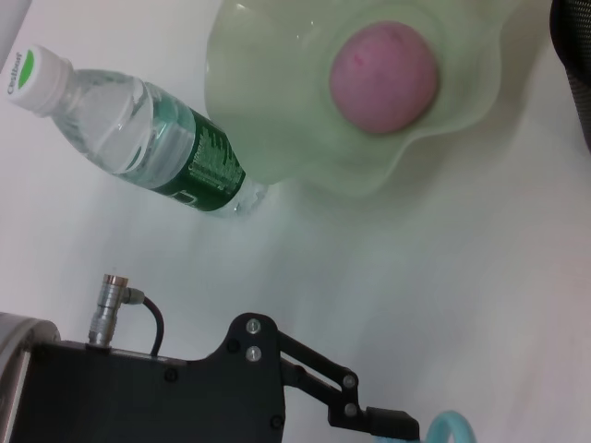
nearer of point 60,248 and point 343,265	point 343,265
nearer of point 190,59 and point 253,302	point 253,302
point-to-point distance point 425,372–point 343,265	8.3 cm
measured depth of point 509,42	33.8 cm
lens-to-point 456,29 distance	35.0 cm
distance between point 509,42 and point 456,29	3.3 cm
